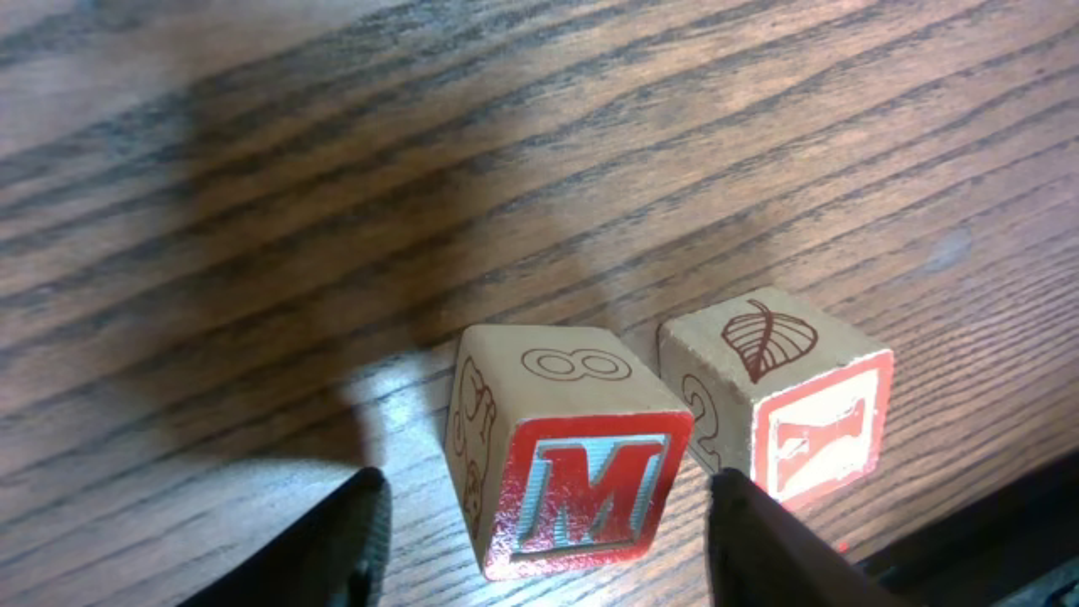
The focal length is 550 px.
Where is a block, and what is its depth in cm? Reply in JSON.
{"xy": [567, 424], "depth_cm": 7.5}
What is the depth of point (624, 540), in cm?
8.7
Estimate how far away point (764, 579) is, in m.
0.072
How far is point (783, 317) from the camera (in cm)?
10.8
